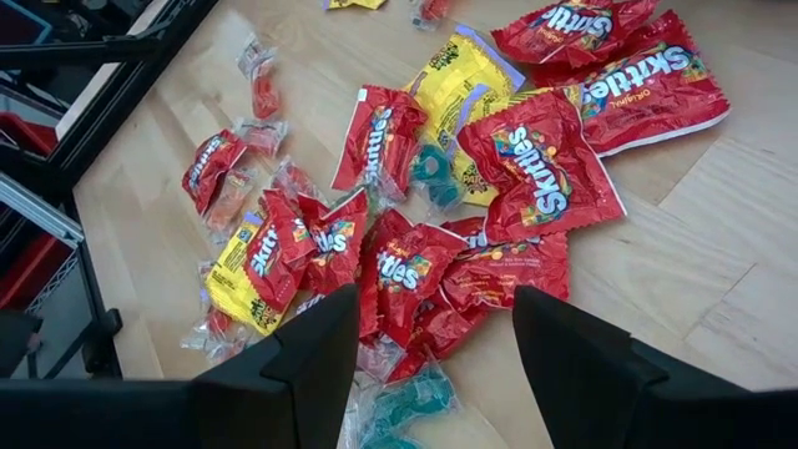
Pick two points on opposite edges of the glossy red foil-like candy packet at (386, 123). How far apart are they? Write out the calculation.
Real size: about 7.4 cm
Endpoints: (370, 185), (396, 90)
Apparent size = sqrt((396 - 370)^2 + (185 - 90)^2) = 98 px
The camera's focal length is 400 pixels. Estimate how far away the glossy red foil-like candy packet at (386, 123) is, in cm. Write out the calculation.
Distance from the camera = focal length * real size / apparent size = 400 * 7.4 / 98 = 30.2 cm
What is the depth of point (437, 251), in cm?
23.2
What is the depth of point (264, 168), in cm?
35.8
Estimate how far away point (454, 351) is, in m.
0.226
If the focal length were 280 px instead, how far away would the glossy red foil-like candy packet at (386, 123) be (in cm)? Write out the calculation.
Distance from the camera = focal length * real size / apparent size = 280 * 7.4 / 98 = 21.1 cm
